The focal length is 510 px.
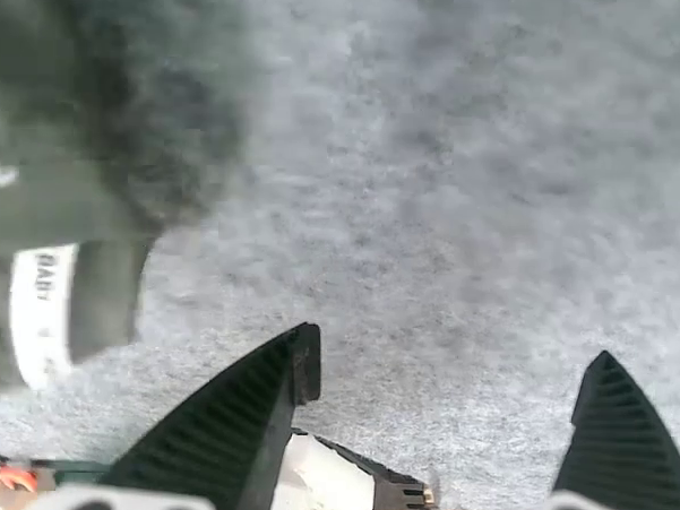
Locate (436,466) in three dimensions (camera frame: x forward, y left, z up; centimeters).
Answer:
(24.6, -4.7, -10.2)

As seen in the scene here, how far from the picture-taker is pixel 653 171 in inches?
5.01

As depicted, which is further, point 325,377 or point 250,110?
point 325,377

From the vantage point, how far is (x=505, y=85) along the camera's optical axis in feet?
0.389

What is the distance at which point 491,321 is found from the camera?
0.172 meters

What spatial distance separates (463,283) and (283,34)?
0.297 feet

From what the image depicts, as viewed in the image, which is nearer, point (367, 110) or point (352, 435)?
point (367, 110)

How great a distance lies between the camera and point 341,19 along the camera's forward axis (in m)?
0.114

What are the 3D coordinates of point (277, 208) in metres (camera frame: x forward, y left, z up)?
(0.152, 0.018, 0.014)

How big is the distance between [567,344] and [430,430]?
0.079 meters

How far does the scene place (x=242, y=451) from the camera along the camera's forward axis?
89mm

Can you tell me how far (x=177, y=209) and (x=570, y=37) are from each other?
0.116m

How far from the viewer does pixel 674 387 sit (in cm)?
18.1

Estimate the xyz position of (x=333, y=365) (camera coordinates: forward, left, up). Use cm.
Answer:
(20.1, 0.3, -4.4)

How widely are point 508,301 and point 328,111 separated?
0.278 feet

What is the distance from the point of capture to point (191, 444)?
0.290ft

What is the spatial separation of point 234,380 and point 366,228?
0.065m

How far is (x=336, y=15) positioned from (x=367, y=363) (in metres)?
0.127

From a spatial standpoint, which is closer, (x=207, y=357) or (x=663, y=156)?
(x=663, y=156)

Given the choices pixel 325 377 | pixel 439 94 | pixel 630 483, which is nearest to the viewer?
pixel 630 483

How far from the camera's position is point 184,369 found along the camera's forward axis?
217mm

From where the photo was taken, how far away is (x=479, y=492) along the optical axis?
0.258m

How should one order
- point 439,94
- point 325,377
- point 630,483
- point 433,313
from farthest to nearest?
1. point 325,377
2. point 433,313
3. point 439,94
4. point 630,483
